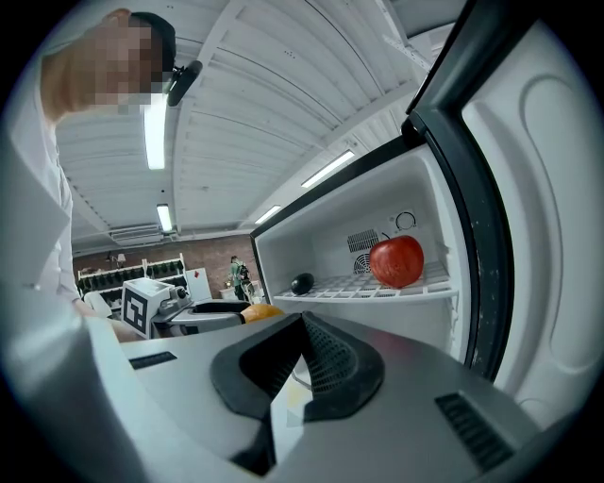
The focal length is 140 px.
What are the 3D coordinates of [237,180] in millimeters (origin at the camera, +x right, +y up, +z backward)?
(-1256, 1163, -2463)

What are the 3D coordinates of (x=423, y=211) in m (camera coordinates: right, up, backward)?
(0.263, 0.065, -0.255)

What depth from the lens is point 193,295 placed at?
9.687 feet

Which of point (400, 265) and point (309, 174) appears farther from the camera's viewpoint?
point (309, 174)

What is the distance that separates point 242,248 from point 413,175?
15.465ft

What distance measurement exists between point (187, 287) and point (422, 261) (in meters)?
4.253

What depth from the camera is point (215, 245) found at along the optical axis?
3879 millimetres

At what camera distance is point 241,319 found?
0.164 m

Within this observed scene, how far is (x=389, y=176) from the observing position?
154 mm

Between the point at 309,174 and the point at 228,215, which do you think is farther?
the point at 228,215

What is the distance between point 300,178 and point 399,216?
9.254 feet

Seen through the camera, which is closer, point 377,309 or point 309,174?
point 377,309

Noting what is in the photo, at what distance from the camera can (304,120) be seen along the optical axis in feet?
5.233

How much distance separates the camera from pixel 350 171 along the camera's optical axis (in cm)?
16.5

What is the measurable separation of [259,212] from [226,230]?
1.244 m

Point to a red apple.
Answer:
[397,262]

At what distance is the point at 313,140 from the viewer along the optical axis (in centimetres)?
190.2

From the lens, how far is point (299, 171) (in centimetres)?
246.8
